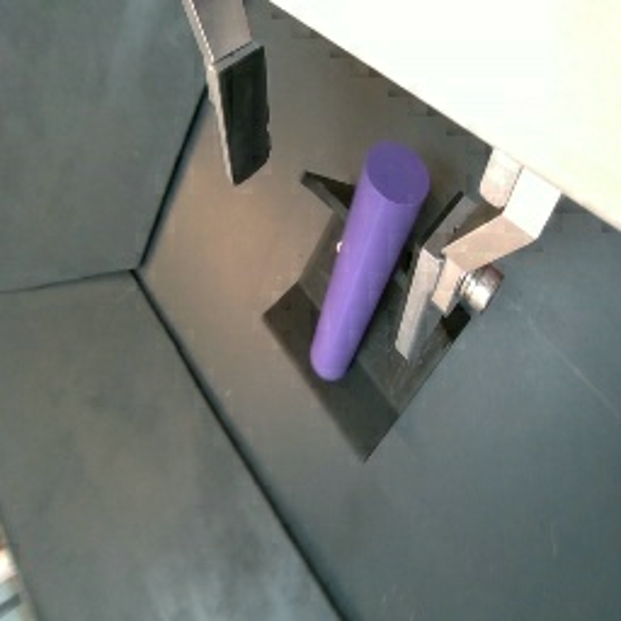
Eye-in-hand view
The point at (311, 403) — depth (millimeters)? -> It's about 344 mm away.
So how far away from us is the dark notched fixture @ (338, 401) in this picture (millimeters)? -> Looks like 295 mm.
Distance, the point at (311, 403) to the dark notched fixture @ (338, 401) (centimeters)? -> About 5.3 cm, straight-line.
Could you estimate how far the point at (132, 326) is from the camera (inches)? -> It's 16.9 in away.
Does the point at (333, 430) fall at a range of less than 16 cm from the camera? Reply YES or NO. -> NO
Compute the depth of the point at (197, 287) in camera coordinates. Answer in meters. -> 0.404 m or so.
